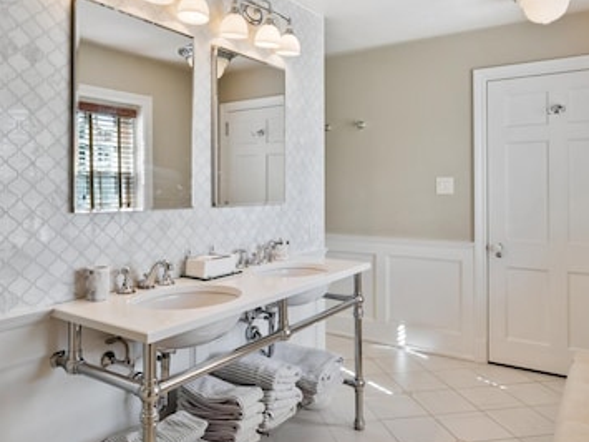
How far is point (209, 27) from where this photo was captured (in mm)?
2335

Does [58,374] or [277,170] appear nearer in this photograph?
[58,374]

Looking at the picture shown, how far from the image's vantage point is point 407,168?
3.88 m

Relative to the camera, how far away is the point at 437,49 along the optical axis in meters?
3.68

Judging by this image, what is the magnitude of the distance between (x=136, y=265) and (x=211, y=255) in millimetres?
421

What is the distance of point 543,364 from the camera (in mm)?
3519

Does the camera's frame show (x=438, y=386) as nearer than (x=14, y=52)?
No

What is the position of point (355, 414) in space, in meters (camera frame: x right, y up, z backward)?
(0.32, -1.01, -2.75)

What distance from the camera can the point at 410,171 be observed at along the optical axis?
3.87m

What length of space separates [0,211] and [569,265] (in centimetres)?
330

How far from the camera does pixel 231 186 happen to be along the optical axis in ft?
8.32

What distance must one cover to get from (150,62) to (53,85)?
0.47m

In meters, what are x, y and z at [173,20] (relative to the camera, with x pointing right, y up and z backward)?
(-0.54, 0.89, -2.11)

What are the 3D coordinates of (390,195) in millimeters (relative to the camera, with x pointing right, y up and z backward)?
(756, 216, -3980)

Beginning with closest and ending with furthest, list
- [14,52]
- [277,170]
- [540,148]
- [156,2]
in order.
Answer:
1. [14,52]
2. [156,2]
3. [277,170]
4. [540,148]

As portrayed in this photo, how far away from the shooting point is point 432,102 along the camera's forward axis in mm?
3737

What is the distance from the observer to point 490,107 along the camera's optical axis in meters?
3.51

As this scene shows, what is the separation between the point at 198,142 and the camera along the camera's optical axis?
2325mm

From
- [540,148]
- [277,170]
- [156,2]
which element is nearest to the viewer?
[156,2]

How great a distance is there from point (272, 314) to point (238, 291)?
0.65 m

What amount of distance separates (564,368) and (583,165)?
1.33 m

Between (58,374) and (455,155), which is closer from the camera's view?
(58,374)

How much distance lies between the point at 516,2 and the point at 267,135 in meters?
1.59
